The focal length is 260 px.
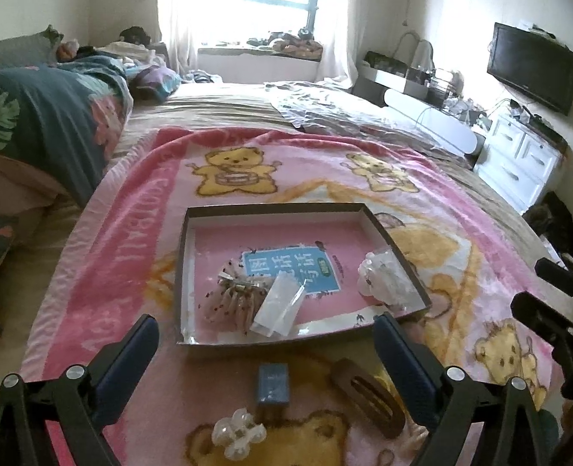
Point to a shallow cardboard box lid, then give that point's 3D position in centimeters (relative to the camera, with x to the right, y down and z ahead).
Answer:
(279,232), at (-1.1, 0.0, 41.4)

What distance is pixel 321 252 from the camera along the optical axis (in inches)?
15.25

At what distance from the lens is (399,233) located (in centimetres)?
47.2

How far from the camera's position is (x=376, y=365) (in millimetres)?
261

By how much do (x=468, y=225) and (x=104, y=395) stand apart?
70.4 centimetres

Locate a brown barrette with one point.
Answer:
(367, 397)

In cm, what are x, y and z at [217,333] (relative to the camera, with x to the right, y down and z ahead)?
(-7.4, 11.0, 26.7)

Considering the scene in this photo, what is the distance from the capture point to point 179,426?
0.591ft

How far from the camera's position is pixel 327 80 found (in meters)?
2.46

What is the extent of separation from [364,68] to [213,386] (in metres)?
3.07

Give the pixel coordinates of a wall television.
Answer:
[532, 73]

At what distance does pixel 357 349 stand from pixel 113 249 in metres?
0.36

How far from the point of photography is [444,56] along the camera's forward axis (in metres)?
1.76

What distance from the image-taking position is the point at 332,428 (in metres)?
0.20

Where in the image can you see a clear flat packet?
(279, 305)

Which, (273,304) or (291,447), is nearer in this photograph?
(291,447)

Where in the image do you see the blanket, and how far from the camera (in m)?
(128, 247), 0.345 m

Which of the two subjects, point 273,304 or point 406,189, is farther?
point 406,189

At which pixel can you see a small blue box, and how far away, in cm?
(272, 384), 21.2 cm

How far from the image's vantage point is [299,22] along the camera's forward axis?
2383mm

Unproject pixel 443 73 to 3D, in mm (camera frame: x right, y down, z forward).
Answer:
(1472, -1472, 1781)

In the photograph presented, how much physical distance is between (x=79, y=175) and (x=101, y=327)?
264 mm
